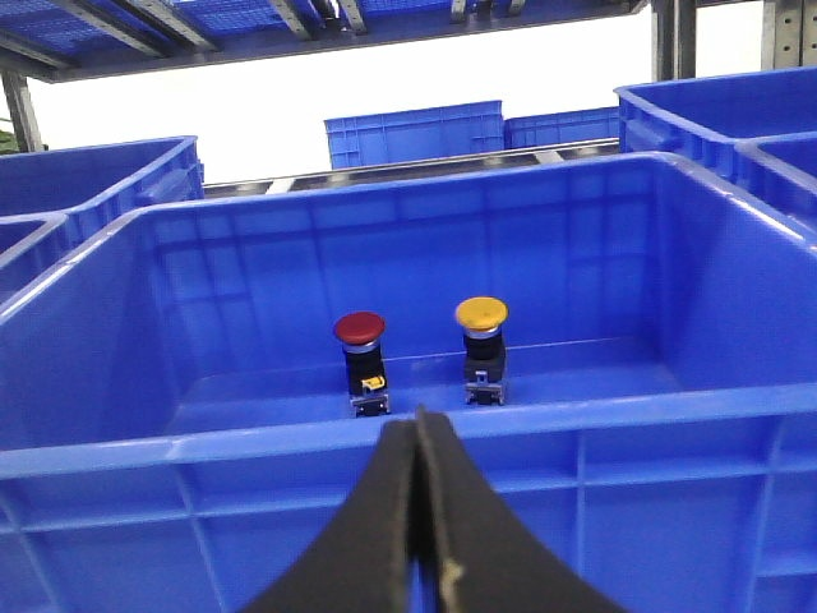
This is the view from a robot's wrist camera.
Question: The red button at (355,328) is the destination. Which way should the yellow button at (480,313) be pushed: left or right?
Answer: Left

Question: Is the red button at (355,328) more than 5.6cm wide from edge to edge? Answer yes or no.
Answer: No

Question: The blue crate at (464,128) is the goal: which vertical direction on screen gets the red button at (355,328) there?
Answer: Up

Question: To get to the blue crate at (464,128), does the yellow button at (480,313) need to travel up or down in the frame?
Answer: Up

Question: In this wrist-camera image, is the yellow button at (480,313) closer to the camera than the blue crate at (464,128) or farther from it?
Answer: Closer

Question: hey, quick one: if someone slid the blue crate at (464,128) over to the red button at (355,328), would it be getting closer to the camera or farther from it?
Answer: Closer

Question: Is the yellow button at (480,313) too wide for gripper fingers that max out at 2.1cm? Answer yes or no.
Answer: Yes

